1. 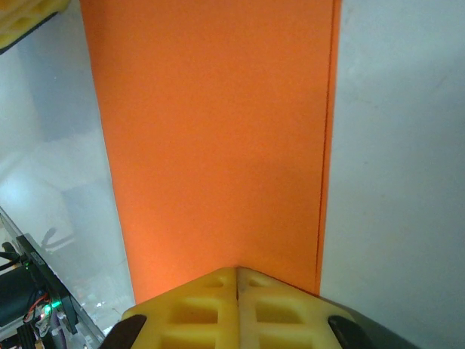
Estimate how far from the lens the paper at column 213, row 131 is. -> 81mm
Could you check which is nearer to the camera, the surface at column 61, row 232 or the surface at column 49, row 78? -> the surface at column 49, row 78
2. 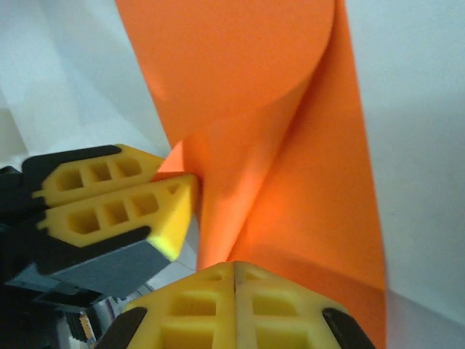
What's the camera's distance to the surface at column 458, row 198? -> 65mm
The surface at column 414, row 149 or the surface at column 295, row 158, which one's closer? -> the surface at column 414, row 149
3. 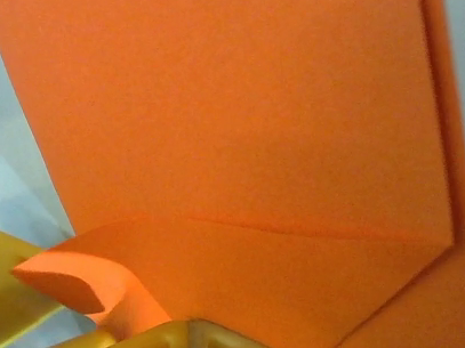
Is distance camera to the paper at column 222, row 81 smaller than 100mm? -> yes
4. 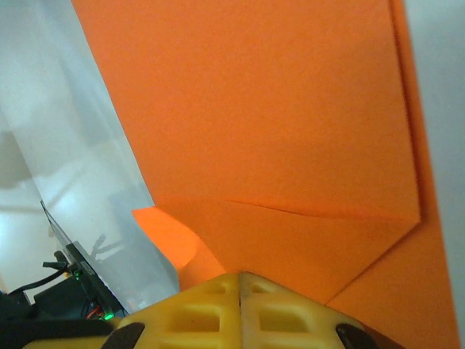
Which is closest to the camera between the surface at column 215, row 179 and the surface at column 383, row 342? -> the surface at column 383, row 342
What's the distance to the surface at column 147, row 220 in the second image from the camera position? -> 113mm
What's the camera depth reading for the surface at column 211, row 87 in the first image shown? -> 76mm
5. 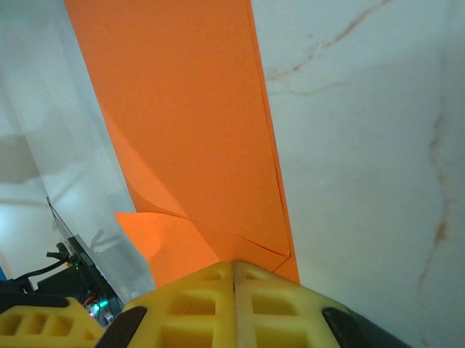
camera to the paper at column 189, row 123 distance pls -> 89mm
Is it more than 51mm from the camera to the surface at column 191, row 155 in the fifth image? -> yes
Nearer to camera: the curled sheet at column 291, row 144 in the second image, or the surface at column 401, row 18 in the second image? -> the surface at column 401, row 18 in the second image
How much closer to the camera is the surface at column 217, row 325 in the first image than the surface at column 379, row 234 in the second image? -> 22mm
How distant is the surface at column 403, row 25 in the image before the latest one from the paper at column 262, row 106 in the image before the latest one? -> 30mm
